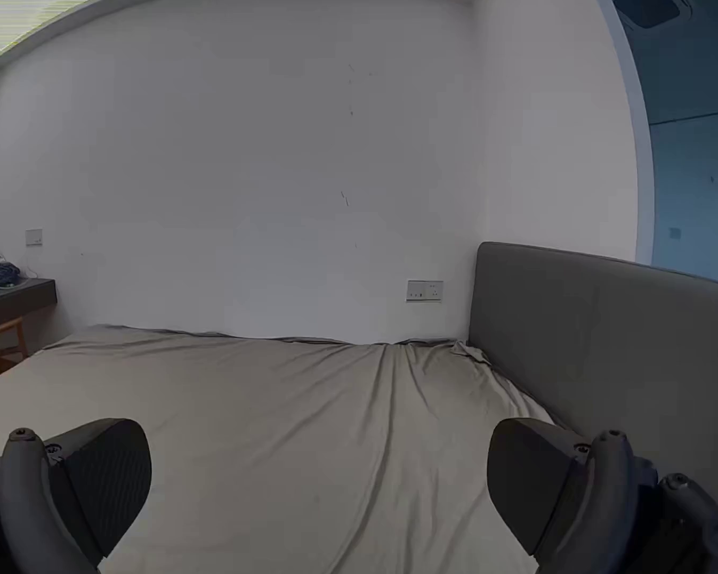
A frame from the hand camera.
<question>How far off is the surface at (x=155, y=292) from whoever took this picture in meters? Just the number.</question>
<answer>1.2</answer>
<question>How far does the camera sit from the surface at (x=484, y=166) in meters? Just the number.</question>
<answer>1.3</answer>
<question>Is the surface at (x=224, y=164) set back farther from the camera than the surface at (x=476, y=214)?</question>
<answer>nope</answer>
